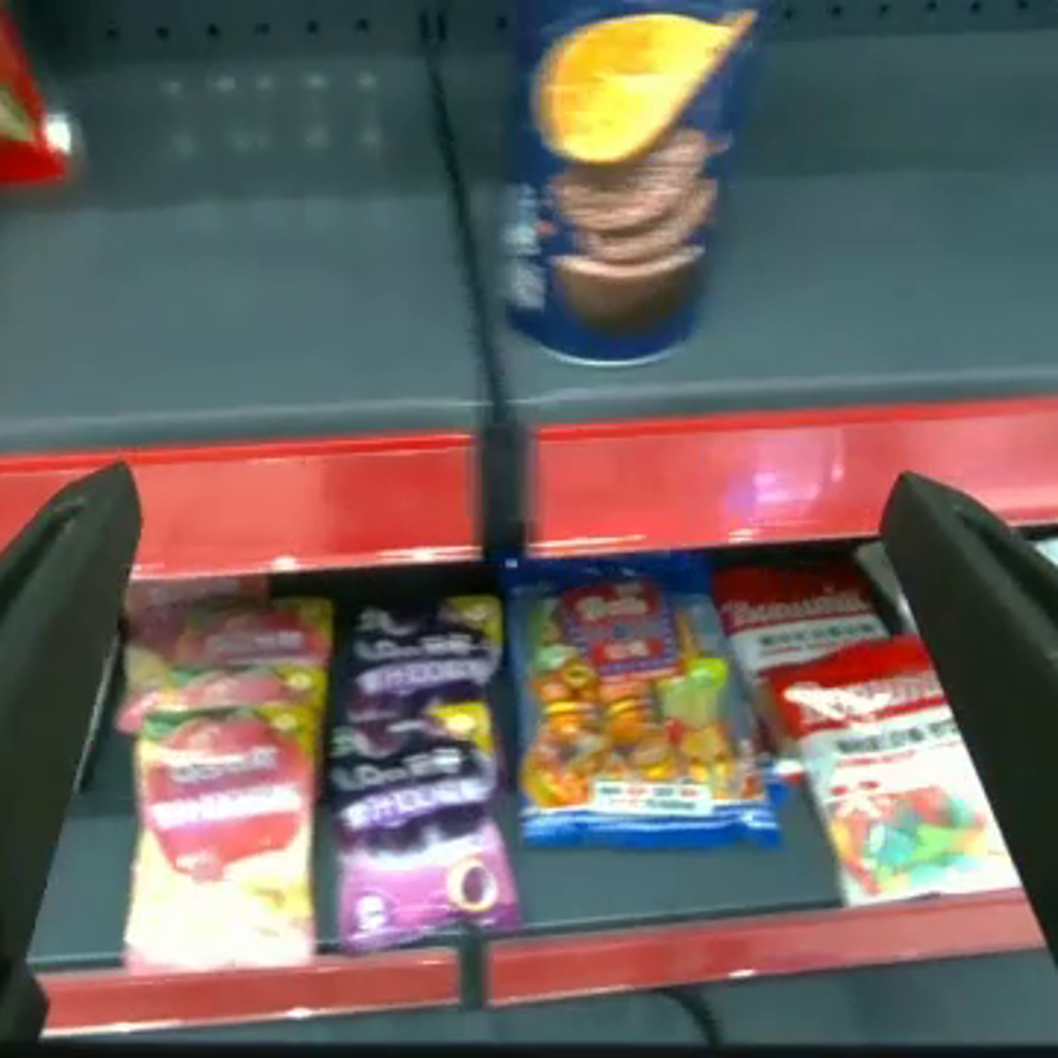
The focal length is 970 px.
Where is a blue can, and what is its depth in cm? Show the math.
Location: (618, 177)
Opposite edges: (512, 172), (721, 184)
Apparent span = √((721 − 512)² + (184 − 172)²) = 209 px
True span ≈ 5.8 cm
Depth = focal length × true span ÷ apparent span = 970 × 5.8 ÷ 209 = 26.9 cm
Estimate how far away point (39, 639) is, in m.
0.095
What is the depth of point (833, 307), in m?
0.328
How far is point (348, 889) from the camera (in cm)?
60.9
